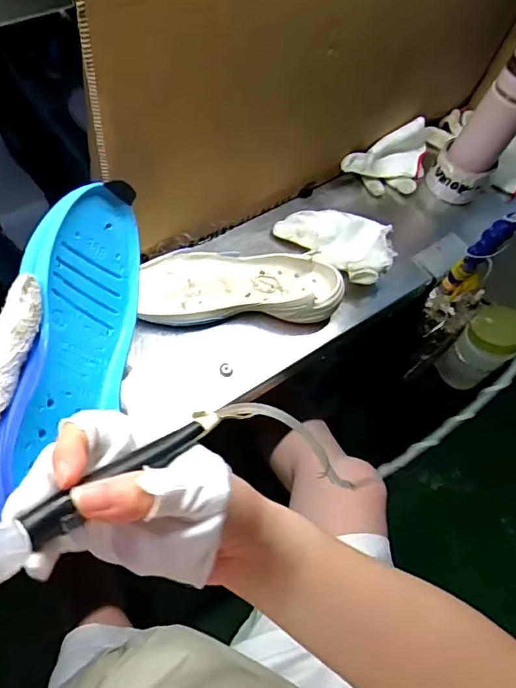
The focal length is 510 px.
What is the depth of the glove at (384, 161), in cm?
78.5
